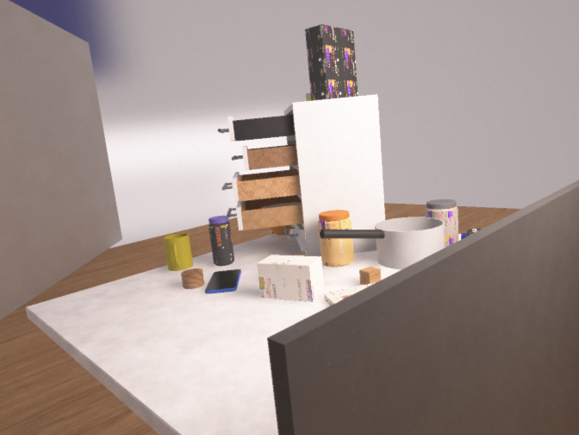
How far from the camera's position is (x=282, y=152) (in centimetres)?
118.9

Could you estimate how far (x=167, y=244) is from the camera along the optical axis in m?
1.227

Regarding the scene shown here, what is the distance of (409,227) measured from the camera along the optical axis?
117.8 centimetres

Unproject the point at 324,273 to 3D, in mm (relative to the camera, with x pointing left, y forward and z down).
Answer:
(-87, 1079, 138)

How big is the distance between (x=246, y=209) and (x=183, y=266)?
12.80 inches

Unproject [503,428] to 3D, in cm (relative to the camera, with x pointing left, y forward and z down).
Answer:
(-32.0, 64.8, 31.5)

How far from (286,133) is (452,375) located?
810mm

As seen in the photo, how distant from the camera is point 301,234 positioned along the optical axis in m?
1.231

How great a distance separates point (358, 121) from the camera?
1.168m

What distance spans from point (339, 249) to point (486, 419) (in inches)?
22.12

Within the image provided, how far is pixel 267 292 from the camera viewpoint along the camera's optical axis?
94.3cm

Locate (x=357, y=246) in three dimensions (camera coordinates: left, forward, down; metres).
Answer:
(-0.194, 1.227, 0.082)

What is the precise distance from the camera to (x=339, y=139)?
3.845ft

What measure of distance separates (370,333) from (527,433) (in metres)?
0.533

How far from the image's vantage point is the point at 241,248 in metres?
1.427

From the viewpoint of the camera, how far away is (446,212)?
1.134 meters

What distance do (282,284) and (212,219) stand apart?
1.245 ft

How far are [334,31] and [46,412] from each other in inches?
78.33
